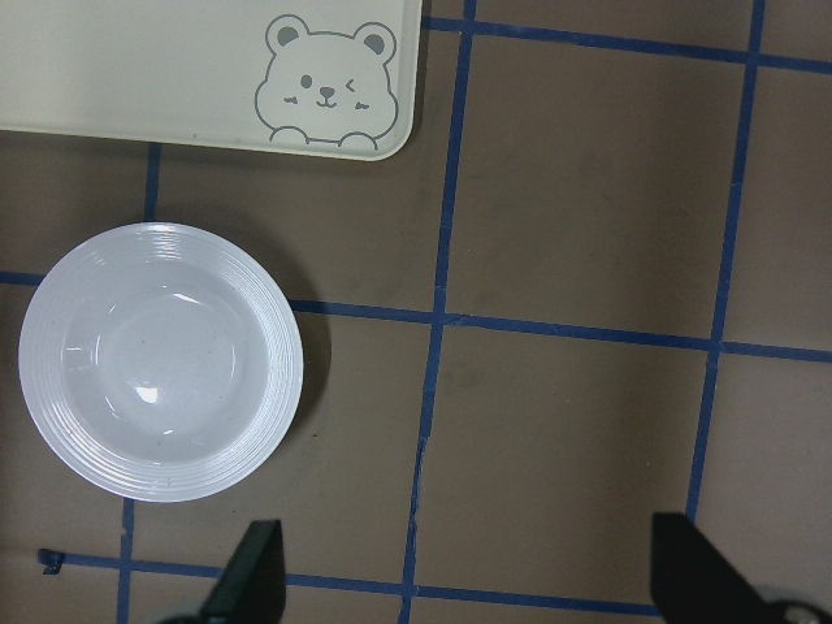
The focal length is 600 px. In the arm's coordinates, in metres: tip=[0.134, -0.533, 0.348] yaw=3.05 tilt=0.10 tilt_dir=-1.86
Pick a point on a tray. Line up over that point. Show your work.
Tray: pixel (295, 77)
Where the gripper would land: (426, 373)
Gap right in the picture ≈ -0.102 m
Gap up in the picture ≈ 0.245 m
Picture right, in the arm's axes = (cos(yaw), sin(yaw)) = (cos(3.05), sin(3.05)) = (-0.996, 0.091)
Picture up, in the arm's axes = (-sin(yaw), cos(yaw)) = (-0.091, -0.996)
Move = gap right × picture right + gap up × picture up = -0.102 × (-0.996, 0.091) + 0.245 × (-0.091, -0.996) = (0.079, -0.253) m
Target = tip + move = (0.134, -0.533) + (0.079, -0.253) = (0.213, -0.786) m
Length of the move = √(0.079² + (-0.253)²) = 0.265 m
Lined up already (within 0.02 m)? 0.265 ≥ 0.02, so no
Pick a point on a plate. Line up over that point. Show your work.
Plate: pixel (163, 356)
Where the gripper would land: (426, 373)
Gap right in the picture ≈ -0.220 m
Gap up in the picture ≈ 0.020 m
Picture right, in the arm's axes = (cos(yaw), sin(yaw)) = (cos(3.05), sin(3.05)) = (-0.996, 0.091)
Picture up, in the arm's axes = (-sin(yaw), cos(yaw)) = (-0.091, -0.996)
Move = gap right × picture right + gap up × picture up = -0.220 × (-0.996, 0.091) + 0.020 × (-0.091, -0.996) = (0.217, -0.040) m
Target = tip + move = (0.134, -0.533) + (0.217, -0.040) = (0.351, -0.573) m
Length of the move = √(0.217² + (-0.040)²) = 0.221 m
Lined up already (within 0.02 m)? 0.221 ≥ 0.02, so no
